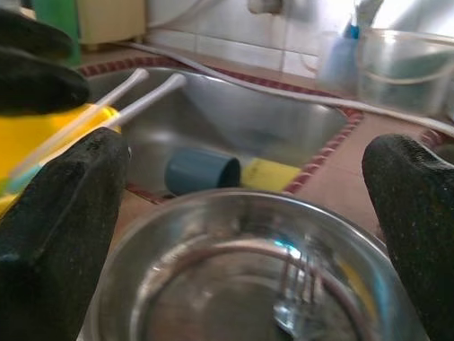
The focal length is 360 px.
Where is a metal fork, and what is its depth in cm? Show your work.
Location: (298, 307)
Opposite edges: (276, 299), (322, 299)
Span in pixels = 322 − 276 = 46 px
Physical span ≈ 2.3 cm
Depth = focal length × physical span ÷ span in pixels = 360 × 2.3 ÷ 46 = 18.0 cm
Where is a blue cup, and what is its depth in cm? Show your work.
Location: (195, 169)
Opposite edges: (165, 174), (239, 162)
Span in pixels = √((239 − 165)² + (174 − 162)²) = 75 px
Physical span ≈ 10.5 cm
Depth = focal length × physical span ÷ span in pixels = 360 × 10.5 ÷ 75 = 50.4 cm
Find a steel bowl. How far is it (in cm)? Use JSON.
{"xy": [190, 276], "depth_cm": 19.1}
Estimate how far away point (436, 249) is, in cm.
6.9
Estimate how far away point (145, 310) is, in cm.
16.6
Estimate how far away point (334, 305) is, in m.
0.177
